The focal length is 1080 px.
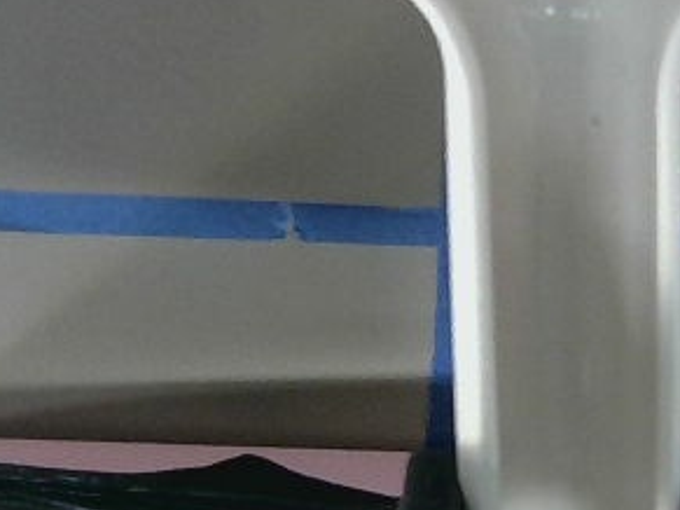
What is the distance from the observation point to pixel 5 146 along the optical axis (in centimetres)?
23.4

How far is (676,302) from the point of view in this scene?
134 millimetres

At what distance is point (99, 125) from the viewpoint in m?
0.23

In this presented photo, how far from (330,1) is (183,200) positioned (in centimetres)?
5.3

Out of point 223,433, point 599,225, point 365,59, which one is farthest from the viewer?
point 223,433

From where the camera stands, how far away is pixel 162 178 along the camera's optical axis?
23.6 cm

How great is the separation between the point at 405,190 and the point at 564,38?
0.10 m

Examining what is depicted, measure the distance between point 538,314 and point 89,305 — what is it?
13.6 cm

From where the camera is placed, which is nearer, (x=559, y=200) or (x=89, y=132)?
(x=559, y=200)

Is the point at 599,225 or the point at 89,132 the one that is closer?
the point at 599,225

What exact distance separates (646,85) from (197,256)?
0.13m

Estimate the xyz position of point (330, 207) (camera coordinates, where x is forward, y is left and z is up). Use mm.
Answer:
(238, 2, 10)

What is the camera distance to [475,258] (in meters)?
0.14

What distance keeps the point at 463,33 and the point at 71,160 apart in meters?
0.12

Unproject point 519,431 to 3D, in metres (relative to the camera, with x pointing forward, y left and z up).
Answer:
(0.138, -0.023, -0.023)

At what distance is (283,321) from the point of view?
24.8cm

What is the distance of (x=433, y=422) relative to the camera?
0.842 feet

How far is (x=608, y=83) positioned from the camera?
13.3 cm

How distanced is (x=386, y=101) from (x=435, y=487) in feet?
0.36

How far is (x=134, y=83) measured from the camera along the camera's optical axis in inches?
9.01

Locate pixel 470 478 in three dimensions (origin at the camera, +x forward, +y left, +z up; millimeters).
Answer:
(140, -17, -29)

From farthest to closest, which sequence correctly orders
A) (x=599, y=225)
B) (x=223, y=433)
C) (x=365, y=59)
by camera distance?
(x=223, y=433)
(x=365, y=59)
(x=599, y=225)
